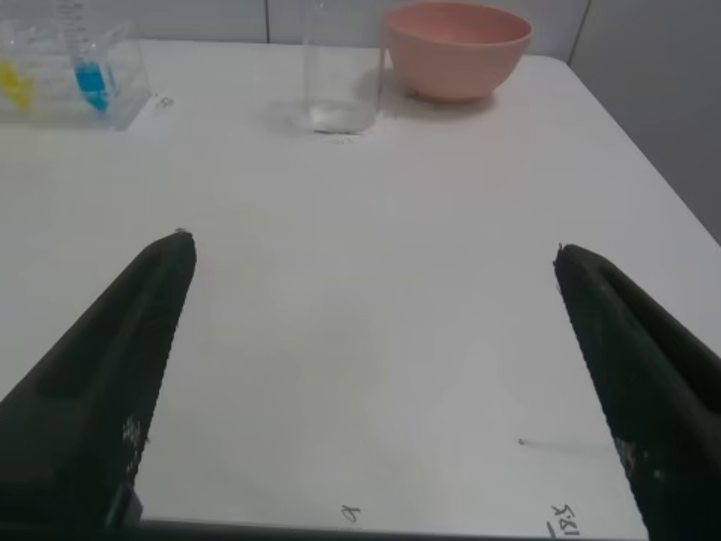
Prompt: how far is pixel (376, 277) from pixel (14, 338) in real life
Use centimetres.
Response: ~22cm.

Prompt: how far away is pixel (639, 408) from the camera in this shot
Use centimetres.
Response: ~9cm.

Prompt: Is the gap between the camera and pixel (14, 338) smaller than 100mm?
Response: No.

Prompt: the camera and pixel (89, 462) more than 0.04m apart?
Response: Yes.

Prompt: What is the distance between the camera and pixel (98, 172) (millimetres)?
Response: ~398mm.

